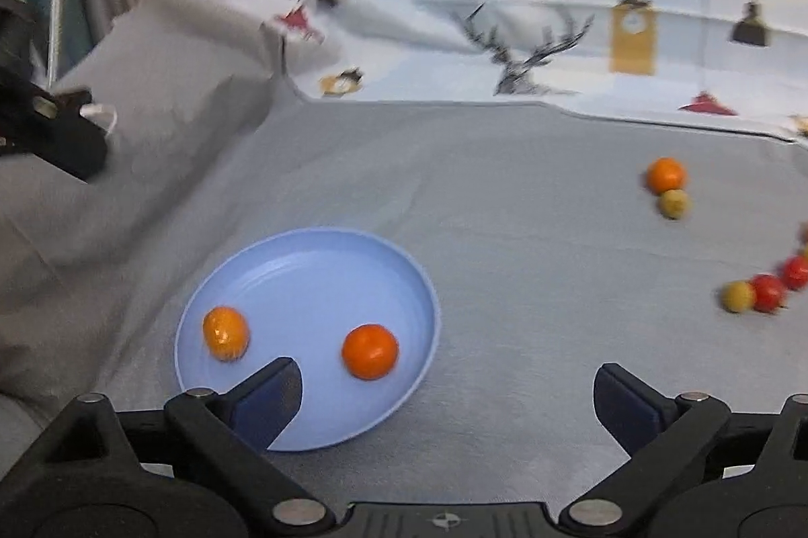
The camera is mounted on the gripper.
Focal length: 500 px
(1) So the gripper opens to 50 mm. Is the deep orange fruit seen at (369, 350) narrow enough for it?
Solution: Yes
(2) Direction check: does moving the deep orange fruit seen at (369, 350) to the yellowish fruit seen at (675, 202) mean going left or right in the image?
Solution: Right
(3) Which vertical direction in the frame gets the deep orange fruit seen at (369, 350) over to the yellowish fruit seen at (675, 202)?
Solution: Up
